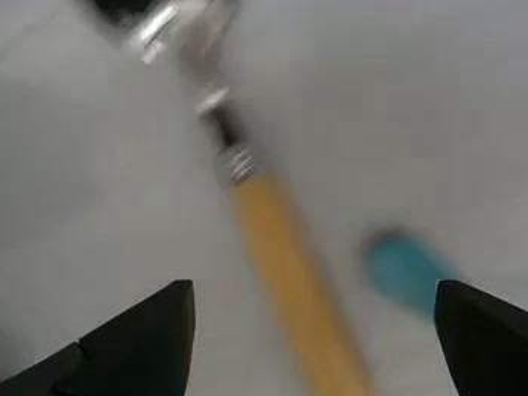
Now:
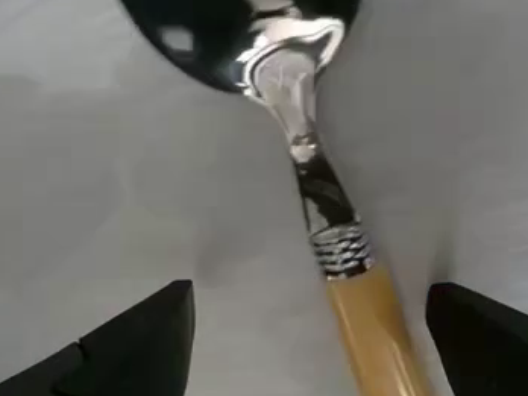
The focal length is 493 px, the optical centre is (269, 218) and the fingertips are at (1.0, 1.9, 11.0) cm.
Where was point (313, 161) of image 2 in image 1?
[220, 104]
